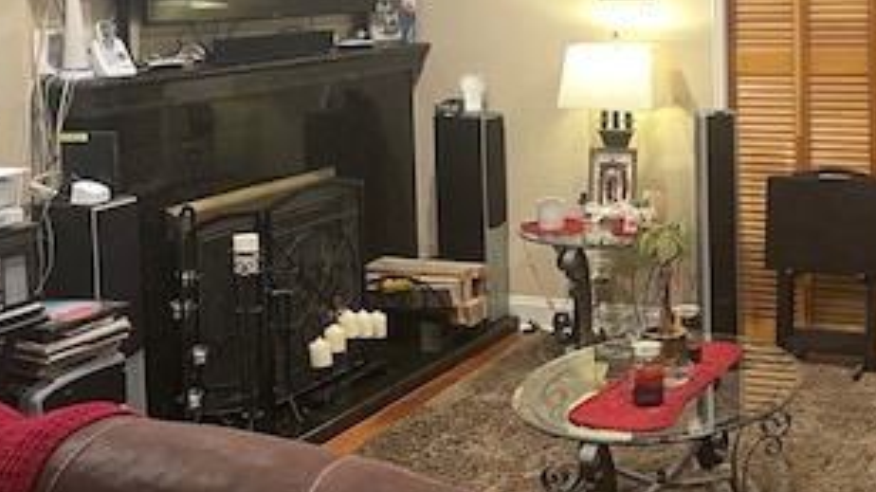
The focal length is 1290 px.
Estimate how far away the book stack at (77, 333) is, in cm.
339.1
